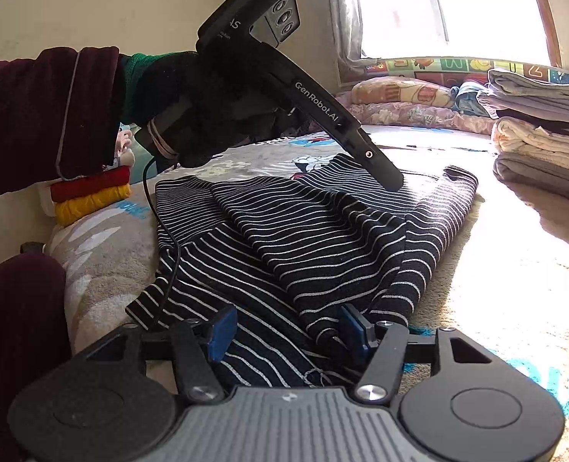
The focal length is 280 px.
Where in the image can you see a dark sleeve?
(43, 119)

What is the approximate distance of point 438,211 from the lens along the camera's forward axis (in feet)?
0.80

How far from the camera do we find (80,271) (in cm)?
28.6

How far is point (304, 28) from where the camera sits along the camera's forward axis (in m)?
1.84

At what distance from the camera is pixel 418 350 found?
3.19 inches

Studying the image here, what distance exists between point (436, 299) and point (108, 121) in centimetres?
31.5

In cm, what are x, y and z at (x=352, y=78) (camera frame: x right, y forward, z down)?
(47.3, 175.7, -107.1)

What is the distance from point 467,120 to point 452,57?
61.8 centimetres

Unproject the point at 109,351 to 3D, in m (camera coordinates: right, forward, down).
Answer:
(-0.054, 0.070, 0.036)

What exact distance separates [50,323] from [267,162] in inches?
21.75

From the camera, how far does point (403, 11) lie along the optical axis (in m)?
1.34

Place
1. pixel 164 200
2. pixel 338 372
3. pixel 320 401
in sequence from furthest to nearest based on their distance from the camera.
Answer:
pixel 164 200 → pixel 338 372 → pixel 320 401

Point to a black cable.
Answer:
(169, 234)

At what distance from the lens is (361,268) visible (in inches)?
7.50

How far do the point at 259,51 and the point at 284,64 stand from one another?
1.02 inches

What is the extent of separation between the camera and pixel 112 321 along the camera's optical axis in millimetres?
193

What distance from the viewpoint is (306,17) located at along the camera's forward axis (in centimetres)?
178.3

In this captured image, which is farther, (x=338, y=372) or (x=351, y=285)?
(x=351, y=285)

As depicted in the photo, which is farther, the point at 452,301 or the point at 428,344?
the point at 452,301
